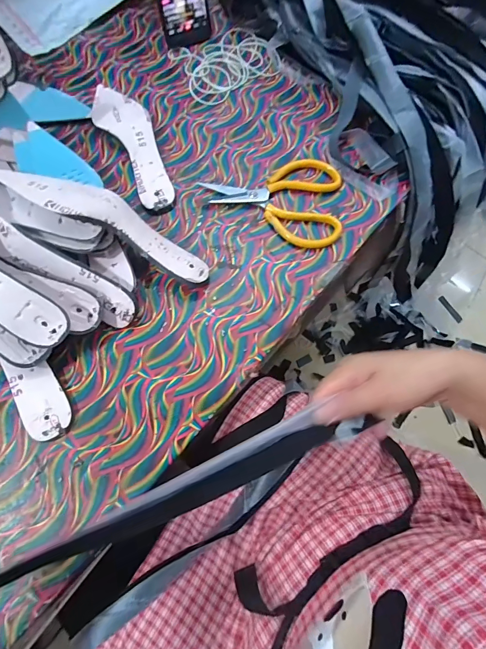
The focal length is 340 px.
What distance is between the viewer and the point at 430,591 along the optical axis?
0.198 metres

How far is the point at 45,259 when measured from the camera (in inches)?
13.89

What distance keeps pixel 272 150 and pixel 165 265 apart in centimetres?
24.8

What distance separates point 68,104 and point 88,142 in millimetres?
76

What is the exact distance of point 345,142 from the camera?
1.618 ft

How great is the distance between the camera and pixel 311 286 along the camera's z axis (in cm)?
41.6

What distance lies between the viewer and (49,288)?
1.151 feet

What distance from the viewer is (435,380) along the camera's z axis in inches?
11.50

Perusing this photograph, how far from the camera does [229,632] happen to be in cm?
34.5

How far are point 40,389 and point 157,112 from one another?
420 mm

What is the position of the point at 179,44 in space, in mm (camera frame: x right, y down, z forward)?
(-102, -450, 548)

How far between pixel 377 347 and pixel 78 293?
0.963 meters

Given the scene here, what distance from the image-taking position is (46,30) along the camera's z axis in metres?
0.549

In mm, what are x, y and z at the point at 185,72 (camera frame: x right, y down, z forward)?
(-90, -393, 531)

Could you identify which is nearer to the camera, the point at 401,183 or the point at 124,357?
the point at 124,357

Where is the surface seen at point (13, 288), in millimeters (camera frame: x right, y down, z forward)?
(-220, -34, 325)

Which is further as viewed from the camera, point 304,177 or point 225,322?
point 304,177

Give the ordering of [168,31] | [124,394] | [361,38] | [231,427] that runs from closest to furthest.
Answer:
[124,394] → [231,427] → [361,38] → [168,31]

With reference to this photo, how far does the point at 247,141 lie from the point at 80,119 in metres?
0.245

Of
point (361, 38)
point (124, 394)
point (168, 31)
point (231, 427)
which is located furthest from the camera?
point (168, 31)

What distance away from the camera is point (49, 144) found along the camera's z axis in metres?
0.423

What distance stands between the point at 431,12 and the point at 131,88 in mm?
453

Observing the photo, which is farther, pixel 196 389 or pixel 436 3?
pixel 436 3
